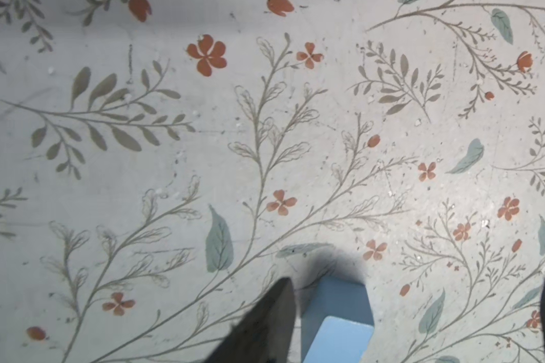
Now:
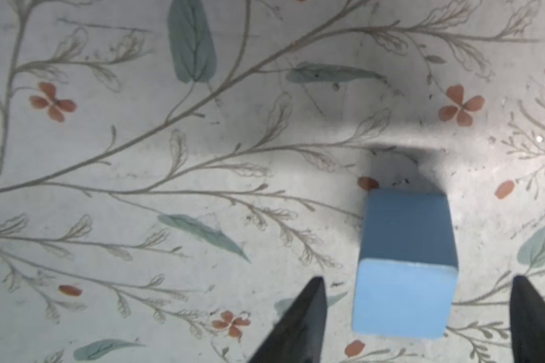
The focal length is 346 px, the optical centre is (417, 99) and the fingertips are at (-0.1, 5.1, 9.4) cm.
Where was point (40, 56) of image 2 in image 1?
[117, 277]
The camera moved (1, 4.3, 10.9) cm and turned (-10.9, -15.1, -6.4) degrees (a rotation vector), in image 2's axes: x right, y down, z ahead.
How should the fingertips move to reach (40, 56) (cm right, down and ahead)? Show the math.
Same point in image 1: (117, 277)
Lens distortion: small
Corrected for the turn = (117, 277) rotated by (10.9, 15.1, 6.4) degrees = (251, 157)
Disparity in x = 251 - 40 = 211 px
Pixels from centre = 251 - 417 = -166 px
Depth = (focal length * move right - pixels from centre * move ahead) / disparity = (346 * 1 - (-166) * 10.9) / 211 = (346 - (-1809.4)) / 211 = 2155.4 / 211 = 10.2 cm
Right of the camera = (x - centre x) * depth / focal length = (40 - 417) * 10.2 / 346 = -11.1 cm
Down from the camera = (y - centre y) * depth / focal length = (56 - 99) * 10.2 / 346 = -1.3 cm
Offset = (right, down, depth) - fingertips = (-11.1, -1.3, 10.2) - (-0.1, 5.1, 9.4) = (-11.0, -6.4, 0.8) cm
If I closed now, would that point be between the fingertips? no
